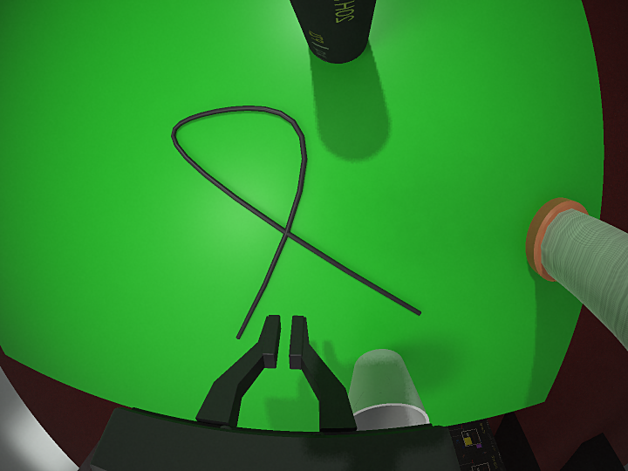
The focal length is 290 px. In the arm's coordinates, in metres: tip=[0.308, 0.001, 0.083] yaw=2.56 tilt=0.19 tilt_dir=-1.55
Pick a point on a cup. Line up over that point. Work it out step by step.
Cup: pixel (381, 388)
Spot straight below the gripper: (310, 250)
Error right in the image ≈ 0.073 m
Error up in the image ≈ -0.107 m
Image right, in the arm's axes = (cos(yaw), sin(yaw)) = (cos(2.56), sin(2.56)) = (-0.836, 0.549)
Image up, in the arm's axes = (-sin(yaw), cos(yaw)) = (-0.549, -0.836)
Move = error right × image right + error up × image up = 0.073 × (-0.836, 0.549) + (-0.107) × (-0.549, -0.836) = (-0.002, 0.130) m
Goal = tip + move = (0.308, 0.001) + (-0.002, 0.130) = (0.306, 0.131) m
Length of the move = √((-0.002)² + 0.130²) = 0.130 m
Already lined up (within 0.02 m)? 0.130 ≥ 0.02, so no
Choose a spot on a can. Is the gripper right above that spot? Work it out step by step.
Can: pixel (335, 27)
Spot straight below the gripper: (310, 250)
Error right in the image ≈ 0.021 m
Error up in the image ≈ 0.170 m
Image right, in the arm's axes = (cos(yaw), sin(yaw)) = (cos(2.56), sin(2.56)) = (-0.836, 0.549)
Image up, in the arm's axes = (-sin(yaw), cos(yaw)) = (-0.549, -0.836)
Move = error right × image right + error up × image up = 0.021 × (-0.836, 0.549) + 0.170 × (-0.549, -0.836) = (-0.111, -0.131) m
Goal = tip + move = (0.308, 0.001) + (-0.111, -0.131) = (0.197, -0.130) m
Length of the move = √((-0.111)² + (-0.131)²) = 0.172 m
Lined up (within 0.02 m)? 0.172 ≥ 0.02, so no
